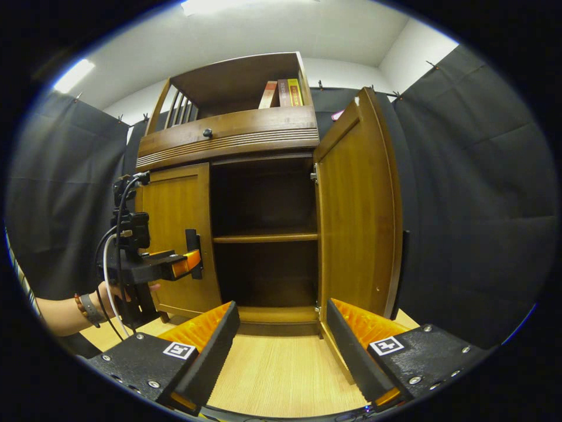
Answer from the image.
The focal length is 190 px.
[INFO] the handle seen at (191,238) z distance from camera: 17 inches
[INFO] the handle seen at (191,238) to the point at (206,145) straight line: 11 inches
[INFO] the point at (290,210) observed depth: 31 inches
[INFO] the point at (304,129) depth estimate: 17 inches
[INFO] greater camera distance (the point at (340,210), the point at (206,145)): the point at (206,145)
[INFO] measured depth of the point at (269,97): 25 inches
[INFO] the point at (376,306) z distance from camera: 6 inches
